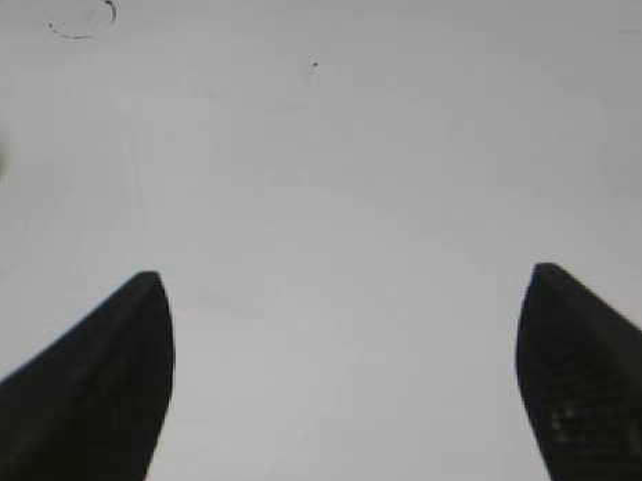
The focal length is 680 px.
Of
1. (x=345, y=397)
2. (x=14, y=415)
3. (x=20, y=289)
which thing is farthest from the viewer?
(x=20, y=289)

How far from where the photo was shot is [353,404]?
0.342 metres

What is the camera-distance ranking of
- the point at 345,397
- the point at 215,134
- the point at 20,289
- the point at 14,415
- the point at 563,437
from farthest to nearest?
the point at 215,134, the point at 20,289, the point at 345,397, the point at 563,437, the point at 14,415

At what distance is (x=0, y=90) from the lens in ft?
1.584

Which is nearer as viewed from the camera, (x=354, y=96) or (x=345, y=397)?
(x=345, y=397)

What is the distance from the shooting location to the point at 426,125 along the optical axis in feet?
1.440

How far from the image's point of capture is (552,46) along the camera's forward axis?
471mm

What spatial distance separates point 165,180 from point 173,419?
15.2 centimetres

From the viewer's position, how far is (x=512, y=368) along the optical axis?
1.133 feet

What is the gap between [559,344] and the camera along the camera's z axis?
103 mm

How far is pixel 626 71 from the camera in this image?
0.453 m

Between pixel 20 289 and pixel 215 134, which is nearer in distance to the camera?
pixel 20 289

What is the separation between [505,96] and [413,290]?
0.538 feet

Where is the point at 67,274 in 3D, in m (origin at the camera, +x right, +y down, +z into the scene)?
(-0.142, 0.018, 0.395)

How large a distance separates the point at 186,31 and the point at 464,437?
35.1cm

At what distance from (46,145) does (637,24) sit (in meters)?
0.422

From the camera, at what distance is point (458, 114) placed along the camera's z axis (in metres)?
0.442

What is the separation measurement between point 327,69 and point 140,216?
16.6 cm

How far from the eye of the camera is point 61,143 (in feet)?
1.481

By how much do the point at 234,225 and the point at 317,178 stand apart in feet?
0.193

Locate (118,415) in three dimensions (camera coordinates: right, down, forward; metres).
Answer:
(-0.028, 0.024, 0.098)

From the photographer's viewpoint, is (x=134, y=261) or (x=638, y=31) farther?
(x=638, y=31)

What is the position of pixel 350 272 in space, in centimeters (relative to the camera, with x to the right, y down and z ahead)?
(1.7, 1.8, 38.2)
